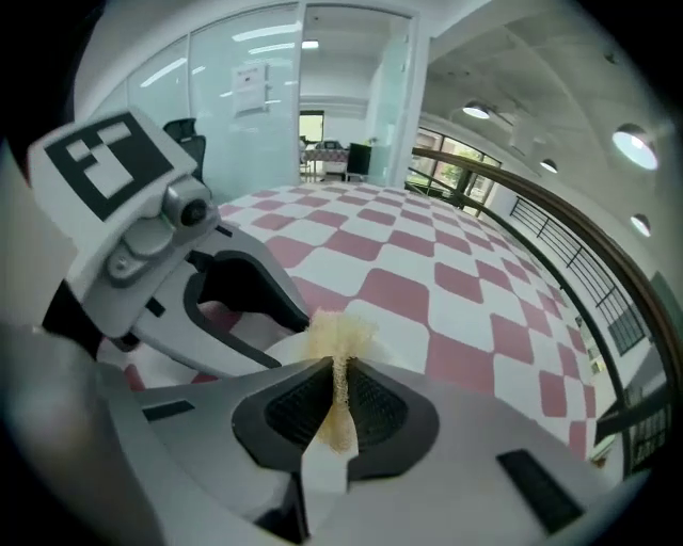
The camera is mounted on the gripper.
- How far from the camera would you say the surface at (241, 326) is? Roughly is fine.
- Roughly 14 centimetres.
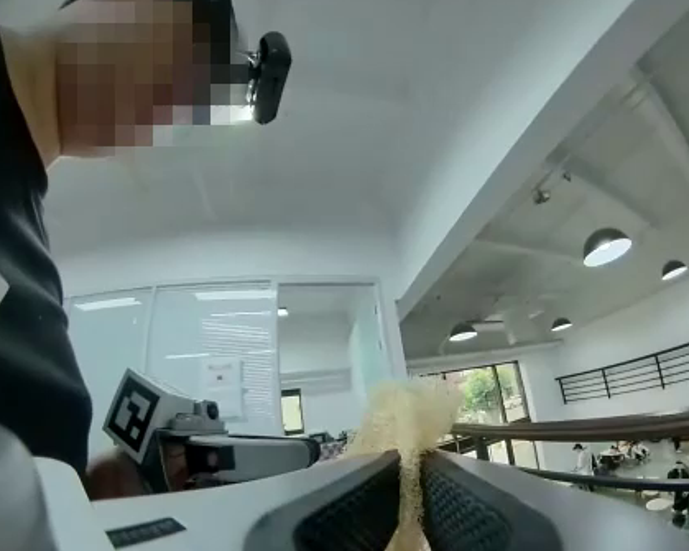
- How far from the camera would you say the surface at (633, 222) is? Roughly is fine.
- Roughly 259 centimetres.
